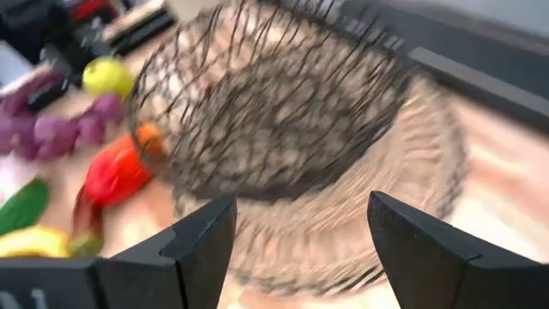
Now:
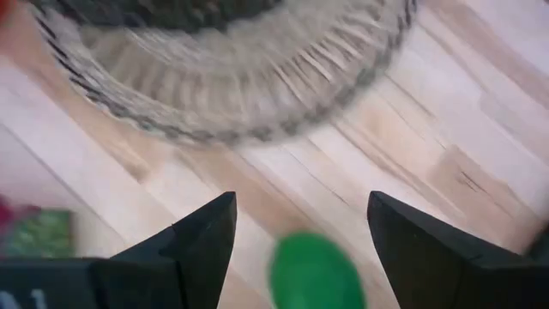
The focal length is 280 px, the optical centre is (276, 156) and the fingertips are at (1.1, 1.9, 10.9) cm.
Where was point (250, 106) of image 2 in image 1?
[311, 257]
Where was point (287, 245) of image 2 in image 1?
out of view
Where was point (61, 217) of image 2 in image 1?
out of view
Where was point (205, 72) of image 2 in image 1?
[276, 227]
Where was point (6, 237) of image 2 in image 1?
out of view
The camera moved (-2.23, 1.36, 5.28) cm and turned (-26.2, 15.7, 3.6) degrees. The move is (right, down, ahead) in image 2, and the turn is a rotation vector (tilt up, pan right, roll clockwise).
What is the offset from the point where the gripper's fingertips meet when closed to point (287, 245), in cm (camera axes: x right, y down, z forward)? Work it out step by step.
Same point in image 1: out of view, so can't triangulate
Depth ~ 22.1 cm
Right of the camera = (x - centre x) * depth / focal length = (287 - 276) * 22.1 / 280 = 0.9 cm
Down from the camera = (y - centre y) * depth / focal length = (245 - 156) * 22.1 / 280 = 7.0 cm
From the fingertips = (right, down, depth) - fingertips = (0.9, 7.0, 22.1) - (1.1, 1.9, 10.9) = (-0.2, 5.1, 11.2) cm
Is that point where the fingertips would close? no
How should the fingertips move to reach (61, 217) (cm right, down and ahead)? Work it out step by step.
Same point in image 1: out of view, so can't triangulate
Depth ~ 22.7 cm
Right of the camera ~ -17.7 cm
Down from the camera ~ 5.1 cm
From the fingertips = (right, down, depth) - fingertips = (-17.7, 5.1, 22.7) - (1.1, 1.9, 10.9) = (-18.8, 3.2, 11.8) cm
Is that point where the fingertips would close? no
